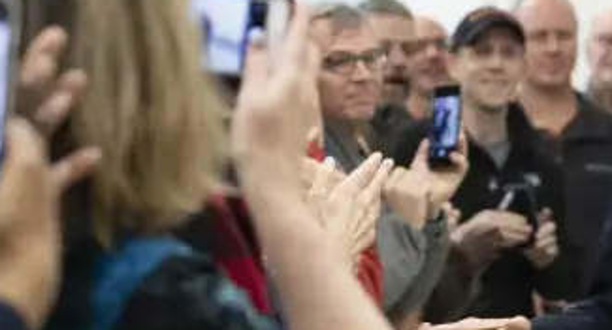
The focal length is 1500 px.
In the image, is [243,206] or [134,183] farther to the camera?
[243,206]

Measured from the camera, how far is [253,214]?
3.59 feet

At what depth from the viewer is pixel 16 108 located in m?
0.93

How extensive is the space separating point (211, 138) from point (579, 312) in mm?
1253

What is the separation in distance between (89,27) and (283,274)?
241 mm

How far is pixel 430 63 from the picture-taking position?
4.92 metres

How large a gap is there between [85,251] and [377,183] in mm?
614

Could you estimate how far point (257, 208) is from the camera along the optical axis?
1.09 metres

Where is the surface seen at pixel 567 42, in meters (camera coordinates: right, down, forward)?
(0.77, -0.36, 4.39)

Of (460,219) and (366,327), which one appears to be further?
(460,219)

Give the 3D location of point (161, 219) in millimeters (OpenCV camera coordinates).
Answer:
(-94, 36, 995)

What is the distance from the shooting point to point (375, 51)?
3472 millimetres

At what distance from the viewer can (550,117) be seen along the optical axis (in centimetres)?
433

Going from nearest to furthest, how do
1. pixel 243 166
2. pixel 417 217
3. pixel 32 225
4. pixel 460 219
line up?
pixel 32 225 < pixel 243 166 < pixel 417 217 < pixel 460 219

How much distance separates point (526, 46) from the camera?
4347 mm

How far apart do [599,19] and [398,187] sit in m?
2.75

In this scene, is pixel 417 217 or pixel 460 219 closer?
pixel 417 217

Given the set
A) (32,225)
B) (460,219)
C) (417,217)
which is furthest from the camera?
(460,219)

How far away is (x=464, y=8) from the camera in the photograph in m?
6.12

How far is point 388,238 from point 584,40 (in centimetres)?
337

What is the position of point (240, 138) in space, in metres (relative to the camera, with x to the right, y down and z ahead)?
(-0.05, -0.02, 1.08)

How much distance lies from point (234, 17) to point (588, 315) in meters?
1.18

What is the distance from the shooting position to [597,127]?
416cm
